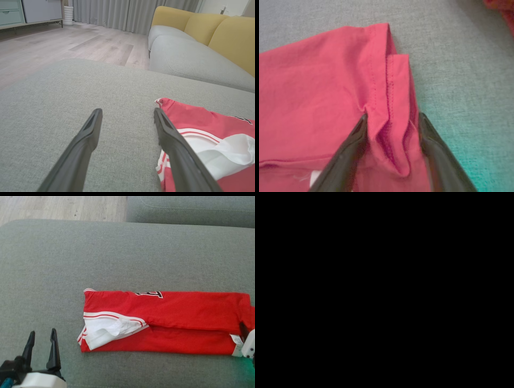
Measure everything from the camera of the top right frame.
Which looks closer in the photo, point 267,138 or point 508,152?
point 508,152

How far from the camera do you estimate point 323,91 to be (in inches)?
4.46

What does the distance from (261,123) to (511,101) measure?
0.661 ft

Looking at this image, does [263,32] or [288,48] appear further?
[263,32]

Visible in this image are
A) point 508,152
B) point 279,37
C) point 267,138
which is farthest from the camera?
point 279,37

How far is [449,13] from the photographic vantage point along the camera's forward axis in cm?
12.4

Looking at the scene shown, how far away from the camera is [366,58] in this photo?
112 mm

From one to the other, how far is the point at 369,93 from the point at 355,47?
0.044 meters

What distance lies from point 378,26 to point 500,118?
12.1cm

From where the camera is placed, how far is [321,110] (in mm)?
107

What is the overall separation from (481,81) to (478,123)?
1.27 inches

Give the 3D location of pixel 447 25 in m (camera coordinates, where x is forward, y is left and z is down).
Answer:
(0.120, -0.055, -0.063)

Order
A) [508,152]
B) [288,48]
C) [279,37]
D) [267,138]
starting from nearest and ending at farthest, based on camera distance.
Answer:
[508,152]
[267,138]
[288,48]
[279,37]

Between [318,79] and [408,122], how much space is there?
86mm

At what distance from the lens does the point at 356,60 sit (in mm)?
114

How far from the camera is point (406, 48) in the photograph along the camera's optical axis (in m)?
0.118

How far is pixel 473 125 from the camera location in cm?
8.8

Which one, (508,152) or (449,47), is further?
(449,47)

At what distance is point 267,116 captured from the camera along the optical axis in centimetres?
11.3

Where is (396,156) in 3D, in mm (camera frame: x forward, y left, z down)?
(85, -7, 41)

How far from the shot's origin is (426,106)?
98 mm

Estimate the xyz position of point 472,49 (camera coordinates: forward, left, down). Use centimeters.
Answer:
(10.7, -7.1, -3.9)
